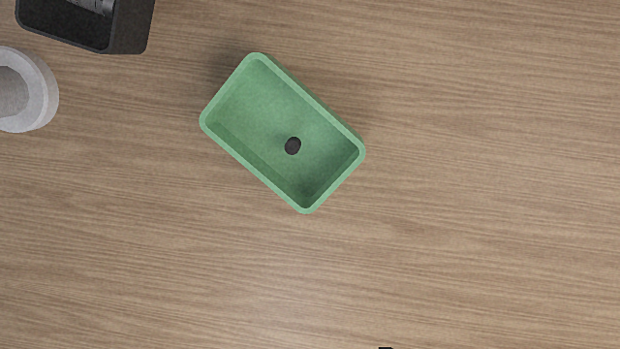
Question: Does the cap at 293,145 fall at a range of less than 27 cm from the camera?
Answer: no

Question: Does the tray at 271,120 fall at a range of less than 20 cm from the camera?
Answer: no

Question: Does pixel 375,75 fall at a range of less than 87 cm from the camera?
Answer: yes

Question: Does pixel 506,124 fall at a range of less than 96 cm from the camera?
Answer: yes

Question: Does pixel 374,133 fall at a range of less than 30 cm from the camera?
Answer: no

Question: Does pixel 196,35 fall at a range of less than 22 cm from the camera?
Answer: no

